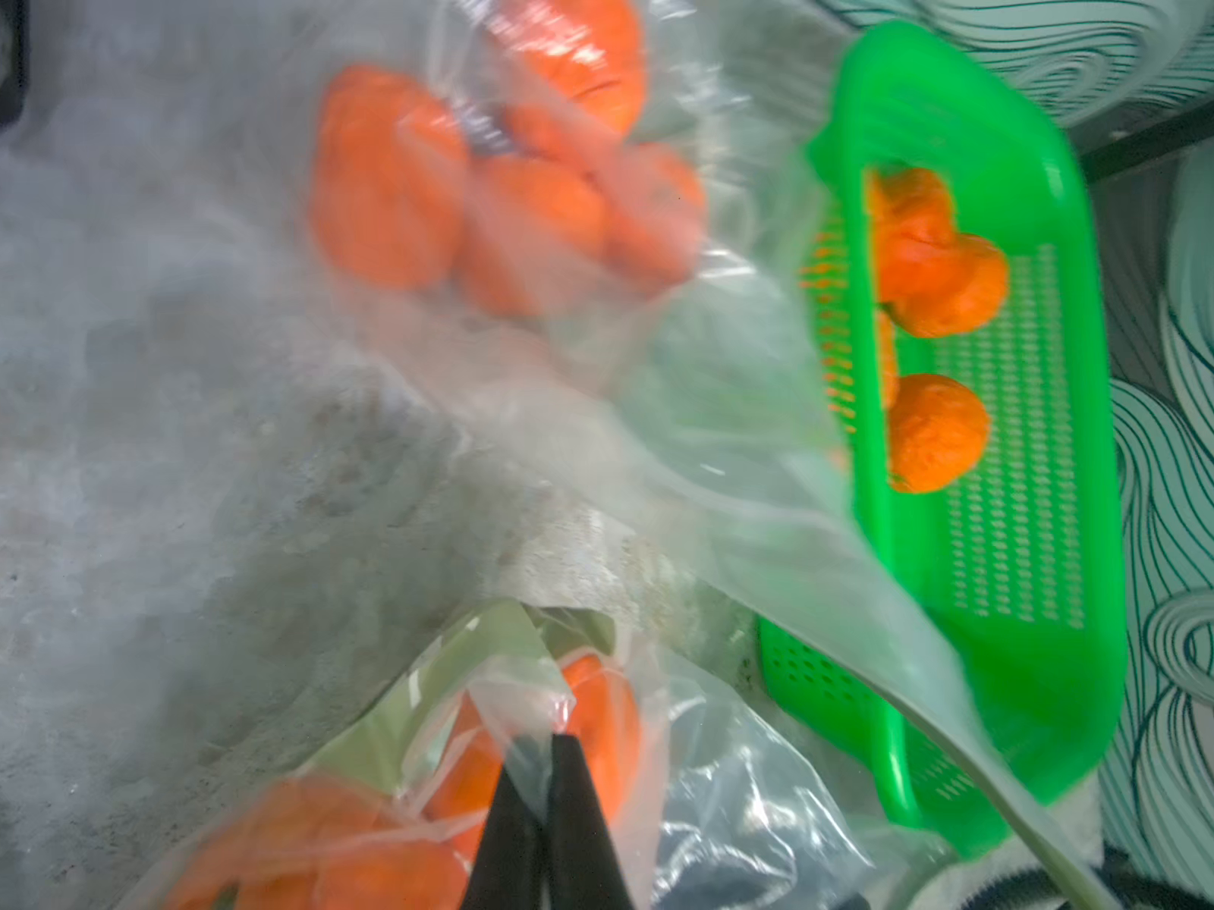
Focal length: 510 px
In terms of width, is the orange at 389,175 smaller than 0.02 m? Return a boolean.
False
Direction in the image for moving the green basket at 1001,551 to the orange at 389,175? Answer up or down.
Up.
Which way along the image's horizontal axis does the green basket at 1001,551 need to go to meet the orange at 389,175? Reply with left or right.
Left.
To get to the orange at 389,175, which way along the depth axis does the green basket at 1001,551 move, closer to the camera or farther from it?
Closer.
